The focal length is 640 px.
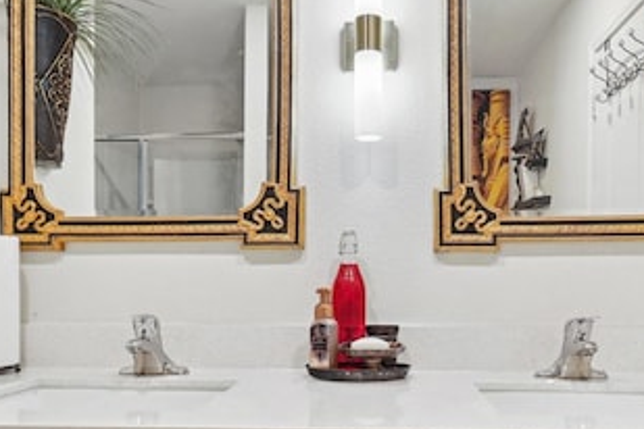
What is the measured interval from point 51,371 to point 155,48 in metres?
0.82

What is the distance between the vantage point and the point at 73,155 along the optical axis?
1.68m

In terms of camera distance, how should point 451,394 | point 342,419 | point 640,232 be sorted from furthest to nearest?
point 640,232
point 451,394
point 342,419

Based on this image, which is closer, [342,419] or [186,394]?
[342,419]

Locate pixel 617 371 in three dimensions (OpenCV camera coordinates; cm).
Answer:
(69, 37, 143)

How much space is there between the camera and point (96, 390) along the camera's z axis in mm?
1422

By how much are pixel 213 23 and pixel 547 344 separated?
3.67 feet

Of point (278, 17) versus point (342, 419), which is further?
point (278, 17)

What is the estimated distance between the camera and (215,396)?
1278mm

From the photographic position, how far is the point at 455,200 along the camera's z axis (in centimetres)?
153

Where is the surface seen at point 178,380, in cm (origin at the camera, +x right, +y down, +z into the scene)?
(-32, 37, 144)

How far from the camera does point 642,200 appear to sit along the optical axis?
1.47 m

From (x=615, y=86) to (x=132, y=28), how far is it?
46.3 inches

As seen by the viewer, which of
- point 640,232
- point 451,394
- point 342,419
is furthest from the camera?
point 640,232

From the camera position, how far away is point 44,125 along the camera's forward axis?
1.69m

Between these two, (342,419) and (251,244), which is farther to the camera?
(251,244)

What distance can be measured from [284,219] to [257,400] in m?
0.53

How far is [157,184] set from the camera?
1634 millimetres

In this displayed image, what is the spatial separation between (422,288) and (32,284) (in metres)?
0.97

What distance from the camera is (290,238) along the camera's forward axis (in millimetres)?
1572

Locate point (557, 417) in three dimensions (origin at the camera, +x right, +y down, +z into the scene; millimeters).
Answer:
(382, 330, 1000)

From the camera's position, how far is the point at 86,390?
56.2 inches

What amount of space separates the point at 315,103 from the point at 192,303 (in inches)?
22.8
